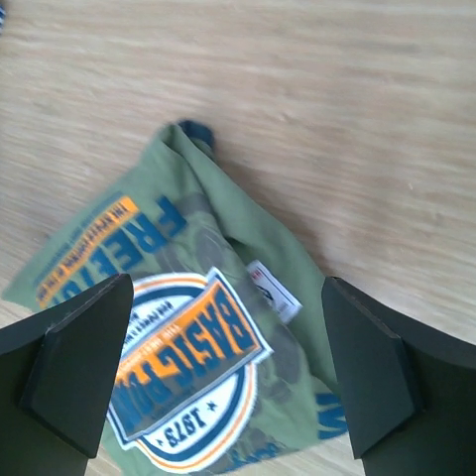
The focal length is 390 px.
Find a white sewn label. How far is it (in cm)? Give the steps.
Pixel: (284, 302)
Endpoints: (247, 265), (294, 315)
Size in pixels = sqrt((294 - 247)^2 + (315 - 265)^2) = 69 px
Physical size: about 4.3 cm
Distance from the camera = focal length * physical size / size in pixels = 390 * 4.3 / 69 = 24.3 cm
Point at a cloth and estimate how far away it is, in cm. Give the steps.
Pixel: (226, 386)
Endpoints: (101, 194), (277, 455)
Size in pixels = sqrt((277 - 101)^2 + (455 - 194)^2) = 315 px
Physical size: about 20.5 cm
Distance from the camera = focal length * physical size / size in pixels = 390 * 20.5 / 315 = 25.4 cm
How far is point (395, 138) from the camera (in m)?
0.230
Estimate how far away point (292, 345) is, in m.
0.233
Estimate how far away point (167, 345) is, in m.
0.264
